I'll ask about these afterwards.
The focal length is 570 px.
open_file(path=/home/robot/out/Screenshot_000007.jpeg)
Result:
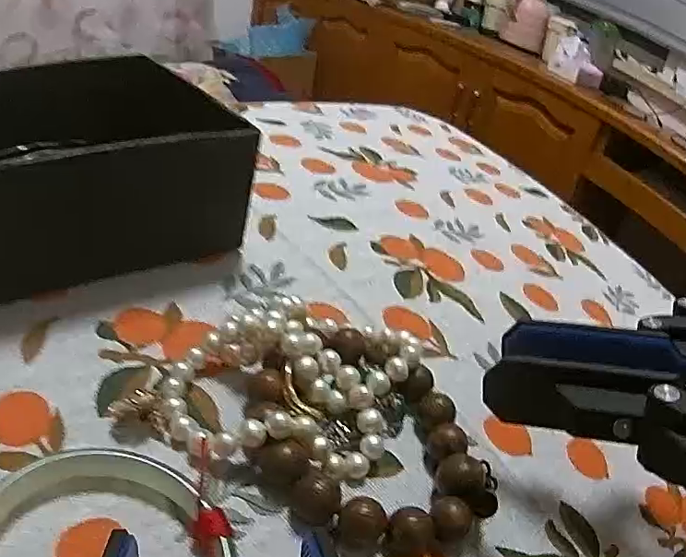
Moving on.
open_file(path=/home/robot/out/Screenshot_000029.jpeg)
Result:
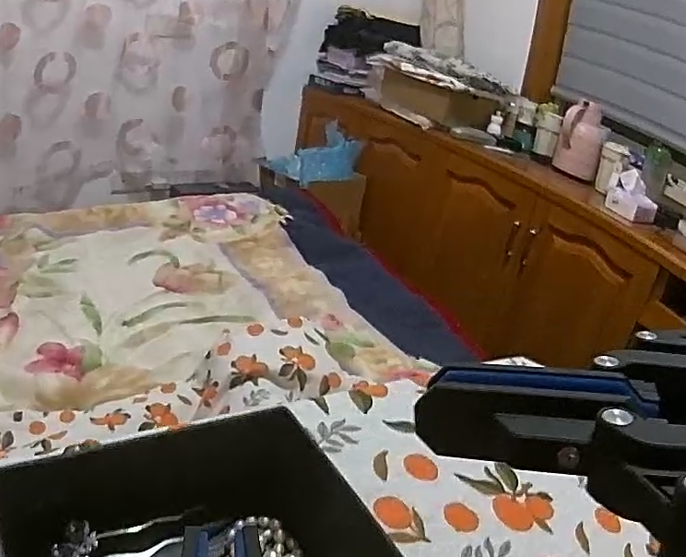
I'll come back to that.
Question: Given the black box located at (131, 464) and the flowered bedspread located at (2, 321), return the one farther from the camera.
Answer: flowered bedspread

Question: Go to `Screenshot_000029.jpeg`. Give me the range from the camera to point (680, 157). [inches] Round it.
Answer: 61

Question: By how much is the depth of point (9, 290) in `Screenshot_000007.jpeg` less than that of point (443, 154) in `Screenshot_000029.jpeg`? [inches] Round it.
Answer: 61

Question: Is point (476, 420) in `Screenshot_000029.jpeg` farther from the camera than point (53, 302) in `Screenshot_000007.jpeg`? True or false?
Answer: false

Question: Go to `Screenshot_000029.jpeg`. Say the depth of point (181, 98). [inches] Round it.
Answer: 76

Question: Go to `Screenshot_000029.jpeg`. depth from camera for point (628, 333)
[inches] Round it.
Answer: 50

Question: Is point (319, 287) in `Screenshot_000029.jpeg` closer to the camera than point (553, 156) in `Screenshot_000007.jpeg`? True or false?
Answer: true

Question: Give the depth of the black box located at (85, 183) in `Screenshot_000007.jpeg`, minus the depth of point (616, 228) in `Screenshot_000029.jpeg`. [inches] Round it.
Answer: -43

